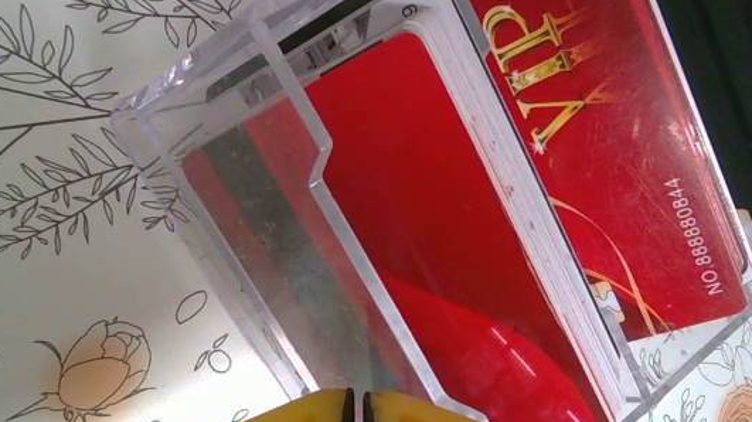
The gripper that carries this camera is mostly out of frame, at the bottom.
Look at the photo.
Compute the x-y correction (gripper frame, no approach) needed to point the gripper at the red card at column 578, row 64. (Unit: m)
Right: 0.041 metres, up: 0.052 metres
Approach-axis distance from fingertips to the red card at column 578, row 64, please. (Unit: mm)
Around 35 millimetres
